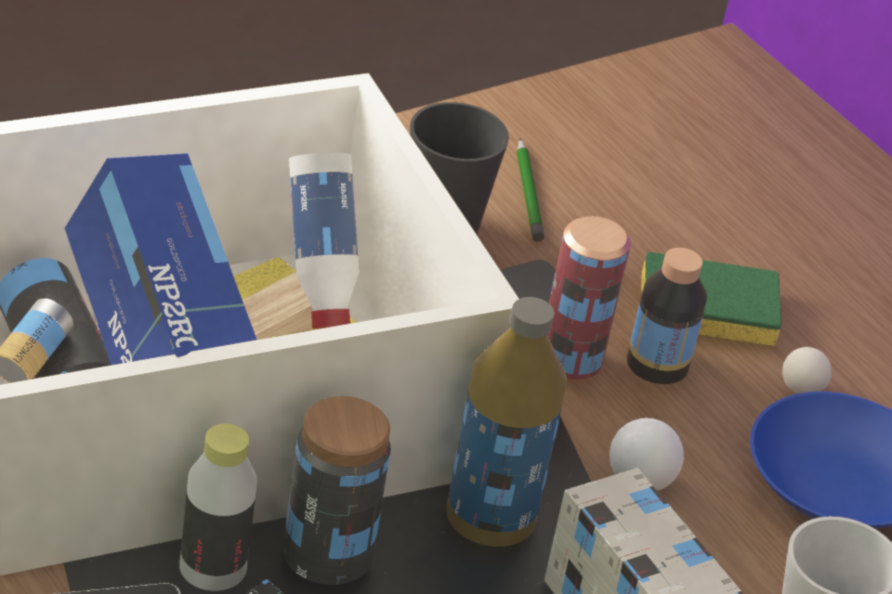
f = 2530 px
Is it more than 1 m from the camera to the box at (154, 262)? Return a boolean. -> True
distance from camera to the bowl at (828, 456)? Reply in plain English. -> That's 2.0 m.
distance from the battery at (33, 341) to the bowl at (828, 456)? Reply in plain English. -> Around 0.6 m, point to point.
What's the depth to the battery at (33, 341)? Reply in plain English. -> It's 1.9 m away.
